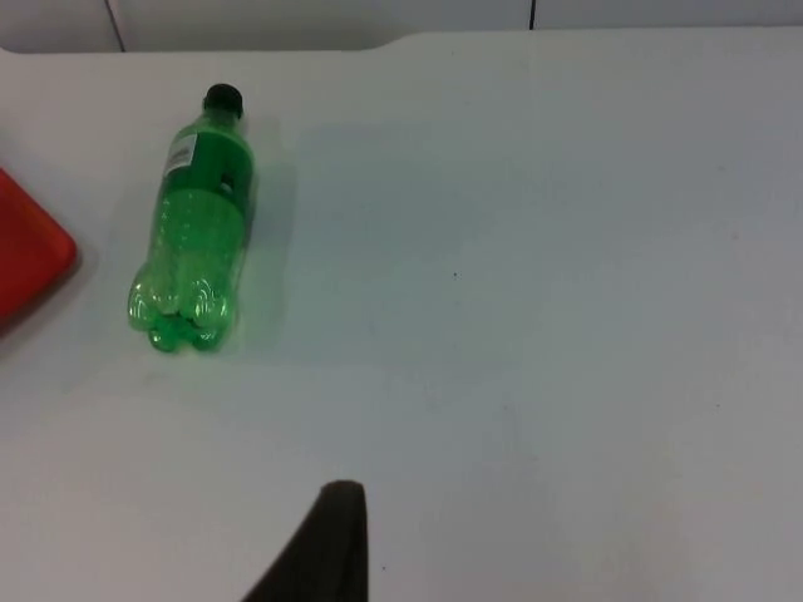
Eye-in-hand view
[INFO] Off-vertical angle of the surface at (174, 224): 65°
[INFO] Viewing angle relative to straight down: 40°
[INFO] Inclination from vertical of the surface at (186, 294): 74°
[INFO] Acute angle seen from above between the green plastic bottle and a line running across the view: 87°
